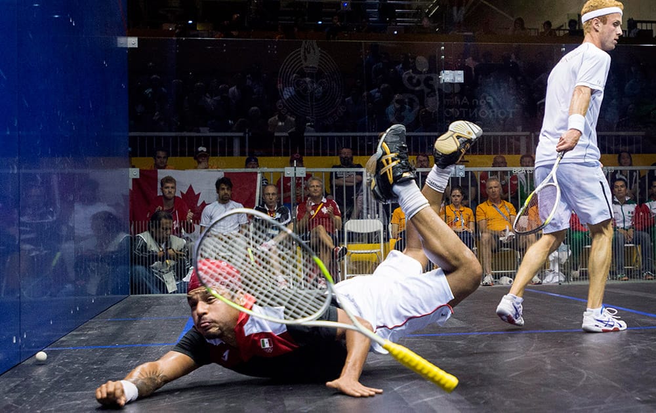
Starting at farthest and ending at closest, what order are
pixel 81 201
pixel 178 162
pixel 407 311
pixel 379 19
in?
1. pixel 379 19
2. pixel 178 162
3. pixel 81 201
4. pixel 407 311

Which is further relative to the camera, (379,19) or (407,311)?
(379,19)

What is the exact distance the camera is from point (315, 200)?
220 inches

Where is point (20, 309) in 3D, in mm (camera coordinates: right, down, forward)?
(-1202, 403, 2494)

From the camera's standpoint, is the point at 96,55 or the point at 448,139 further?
the point at 96,55

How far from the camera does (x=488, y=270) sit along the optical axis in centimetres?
559

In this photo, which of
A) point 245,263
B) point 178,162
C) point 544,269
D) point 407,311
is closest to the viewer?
point 245,263

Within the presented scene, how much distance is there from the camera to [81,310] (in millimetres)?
3531

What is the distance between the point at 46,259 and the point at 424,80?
5.03m

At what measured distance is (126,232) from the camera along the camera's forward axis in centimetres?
524

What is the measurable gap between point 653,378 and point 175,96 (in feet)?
19.5

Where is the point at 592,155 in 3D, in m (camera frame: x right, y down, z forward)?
(1.16, -0.22, 2.79)

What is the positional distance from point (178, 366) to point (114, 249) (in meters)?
3.04

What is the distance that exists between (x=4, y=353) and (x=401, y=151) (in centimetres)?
161

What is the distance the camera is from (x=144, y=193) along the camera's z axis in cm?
561

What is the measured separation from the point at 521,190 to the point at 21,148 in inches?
182

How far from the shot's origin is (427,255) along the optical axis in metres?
2.15

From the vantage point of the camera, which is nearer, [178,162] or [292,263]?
[292,263]

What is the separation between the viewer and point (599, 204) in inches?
107

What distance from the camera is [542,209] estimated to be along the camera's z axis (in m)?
2.94

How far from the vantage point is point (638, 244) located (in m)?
5.88

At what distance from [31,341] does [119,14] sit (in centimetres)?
322

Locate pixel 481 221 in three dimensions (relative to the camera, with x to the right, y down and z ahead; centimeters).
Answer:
(139, 14, 580)
